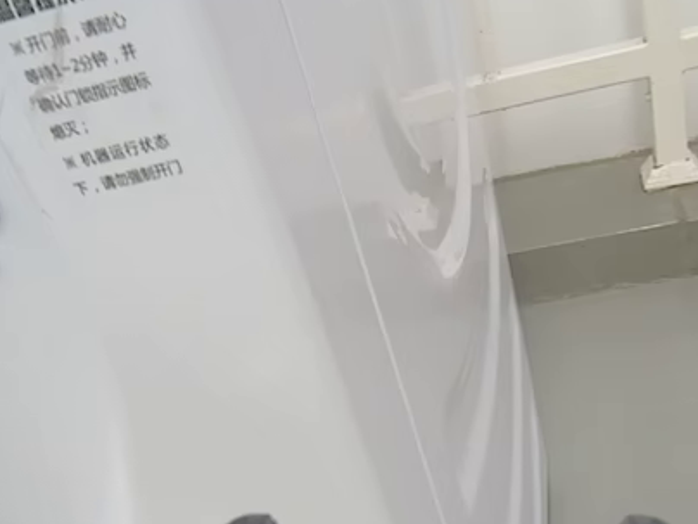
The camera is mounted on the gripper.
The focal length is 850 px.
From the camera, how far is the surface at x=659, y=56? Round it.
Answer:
Approx. 36 inches
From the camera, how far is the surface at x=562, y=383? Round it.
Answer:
Approx. 33 inches
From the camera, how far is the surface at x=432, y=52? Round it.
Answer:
Approx. 17 inches
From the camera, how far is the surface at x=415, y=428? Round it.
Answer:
Approx. 11 inches
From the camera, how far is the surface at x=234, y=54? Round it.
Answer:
Approx. 8 inches
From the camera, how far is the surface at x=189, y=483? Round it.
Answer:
Approx. 10 inches
